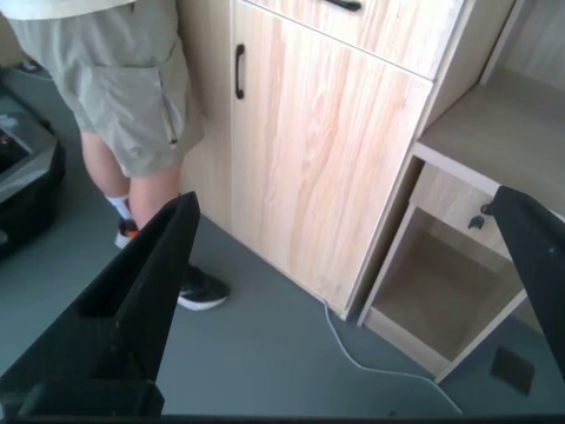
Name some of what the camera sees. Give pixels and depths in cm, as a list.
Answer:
- cabinet door (308, 153): 76.9 cm
- floor (285, 353): 96.3 cm

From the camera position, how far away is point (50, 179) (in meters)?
1.076

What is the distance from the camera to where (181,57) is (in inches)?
29.94

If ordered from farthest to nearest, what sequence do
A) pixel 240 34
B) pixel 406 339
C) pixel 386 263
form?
pixel 406 339, pixel 386 263, pixel 240 34

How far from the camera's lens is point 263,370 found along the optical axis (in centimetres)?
93.6

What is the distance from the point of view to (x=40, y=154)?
1067 millimetres

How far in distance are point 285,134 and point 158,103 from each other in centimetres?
24.3

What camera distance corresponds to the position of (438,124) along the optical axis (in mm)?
654

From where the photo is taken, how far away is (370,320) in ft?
3.274

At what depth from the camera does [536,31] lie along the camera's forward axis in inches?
29.55

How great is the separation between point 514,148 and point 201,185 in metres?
0.755

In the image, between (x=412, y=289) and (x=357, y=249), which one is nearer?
(x=357, y=249)

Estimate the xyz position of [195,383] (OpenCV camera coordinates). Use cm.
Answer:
(-19.9, 39.6, 90.8)

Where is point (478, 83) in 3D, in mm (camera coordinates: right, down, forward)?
(391, -257, 759)

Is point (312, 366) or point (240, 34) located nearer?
point (240, 34)

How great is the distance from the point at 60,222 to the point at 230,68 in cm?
71.3

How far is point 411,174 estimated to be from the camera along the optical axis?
0.694m

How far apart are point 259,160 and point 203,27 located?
0.929 ft
